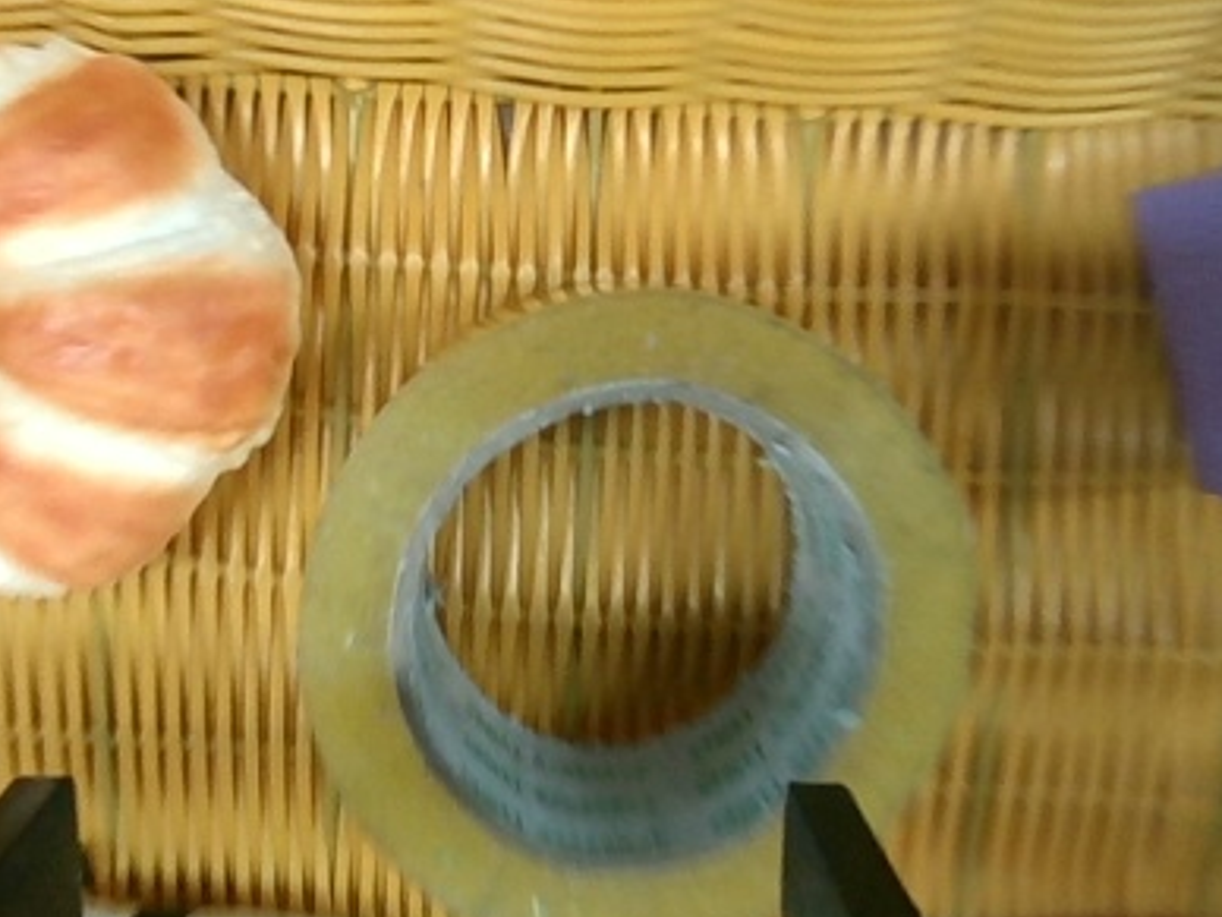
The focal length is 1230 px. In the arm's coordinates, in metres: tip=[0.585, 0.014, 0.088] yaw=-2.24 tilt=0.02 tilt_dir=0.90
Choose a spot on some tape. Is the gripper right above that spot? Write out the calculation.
Tape: at (606, 852)
Spot straight below the gripper: (453, 732)
Offset right in the image ≈ 0.026 m
Offset up in the image ≈ -0.019 m
Image right, in the arm's axes = (cos(yaw), sin(yaw)) = (cos(-2.24), sin(-2.24)) = (-0.620, -0.784)
Image up, in the arm's axes = (-sin(yaw), cos(yaw)) = (0.784, -0.620)
Move = offset right * image right + offset up * image up = 0.026 * (-0.620, -0.784) + (-0.019) * (0.784, -0.620) = (-0.031, -0.009) m
Goal = tip + move = (0.585, 0.014) + (-0.031, -0.009) = (0.554, 0.005) m
Distance to move = sqrt((-0.031)^2 + (-0.009)^2) = 0.032 m
Lined up (within 0.02 m)? 0.032 >= 0.02, so no
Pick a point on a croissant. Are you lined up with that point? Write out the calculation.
Croissant: at (130, 288)
Spot straight below the gripper: (453, 732)
Offset right in the image ≈ -0.049 m
Offset up in the image ≈ 0.077 m
Image right, in the arm's axes = (cos(yaw), sin(yaw)) = (cos(-2.24), sin(-2.24)) = (-0.620, -0.784)
Image up, in the arm's axes = (-sin(yaw), cos(yaw)) = (0.784, -0.620)
Move = offset right * image right + offset up * image up = -0.049 * (-0.620, -0.784) + 0.077 * (0.784, -0.620) = (0.091, -0.009) m
Goal = tip + move = (0.585, 0.014) + (0.091, -0.009) = (0.676, 0.005) m
Distance to move = sqrt(0.091^2 + (-0.009)^2) = 0.091 m
Lined up (within 0.02 m)? 0.091 >= 0.02, so no
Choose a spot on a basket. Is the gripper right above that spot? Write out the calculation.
Basket: at (829, 58)
Spot straight below the gripper: (453, 732)
Offset right in the image ≈ 0.068 m
Offset up in the image ≈ 0.117 m
Image right, in the arm's axes = (cos(yaw), sin(yaw)) = (cos(-2.24), sin(-2.24)) = (-0.620, -0.784)
Image up, in the arm's axes = (-sin(yaw), cos(yaw)) = (0.784, -0.620)
Move = offset right * image right + offset up * image up = 0.068 * (-0.620, -0.784) + 0.117 * (0.784, -0.620) = (0.050, -0.126) m
Goal = tip + move = (0.585, 0.014) + (0.050, -0.126) = (0.635, -0.112) m
Distance to move = sqrt(0.050^2 + (-0.126)^2) = 0.136 m
Lined up (within 0.02 m)? 0.136 >= 0.02, so no
